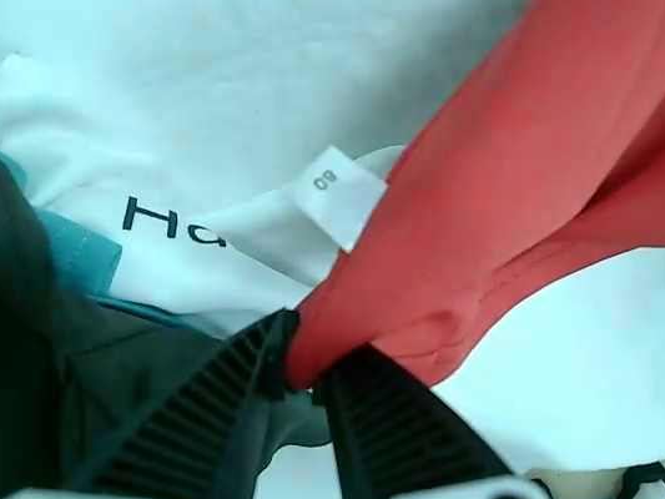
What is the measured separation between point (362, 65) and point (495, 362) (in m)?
0.132

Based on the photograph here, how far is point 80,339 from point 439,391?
0.492ft

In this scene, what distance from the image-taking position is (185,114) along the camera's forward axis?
200mm

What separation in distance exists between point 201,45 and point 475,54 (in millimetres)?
93

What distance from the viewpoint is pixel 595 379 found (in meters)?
0.239

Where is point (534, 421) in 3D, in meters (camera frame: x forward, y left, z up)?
(0.248, -0.089, -0.075)

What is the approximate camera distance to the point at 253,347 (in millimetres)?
118

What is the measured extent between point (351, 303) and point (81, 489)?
0.206 feet

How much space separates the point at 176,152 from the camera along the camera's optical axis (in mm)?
205

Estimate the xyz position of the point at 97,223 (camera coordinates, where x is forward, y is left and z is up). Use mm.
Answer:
(173, 72, 8)

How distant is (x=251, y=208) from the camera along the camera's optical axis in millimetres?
208

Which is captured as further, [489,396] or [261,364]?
[489,396]

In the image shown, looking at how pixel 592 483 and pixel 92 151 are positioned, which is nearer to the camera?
pixel 92 151

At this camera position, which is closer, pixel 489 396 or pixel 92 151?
pixel 92 151

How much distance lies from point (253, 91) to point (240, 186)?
0.035 metres

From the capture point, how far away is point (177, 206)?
205 millimetres

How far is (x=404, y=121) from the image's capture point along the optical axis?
0.200 metres

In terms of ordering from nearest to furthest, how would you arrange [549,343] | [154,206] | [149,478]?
[149,478]
[154,206]
[549,343]

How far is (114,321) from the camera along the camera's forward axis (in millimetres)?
163

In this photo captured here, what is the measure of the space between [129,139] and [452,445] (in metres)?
0.162

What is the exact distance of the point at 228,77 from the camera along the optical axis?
19.6 centimetres

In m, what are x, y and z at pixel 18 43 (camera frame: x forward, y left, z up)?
(0.193, 0.107, 0.070)

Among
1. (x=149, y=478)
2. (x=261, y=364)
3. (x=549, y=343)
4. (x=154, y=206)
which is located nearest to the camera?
(x=149, y=478)
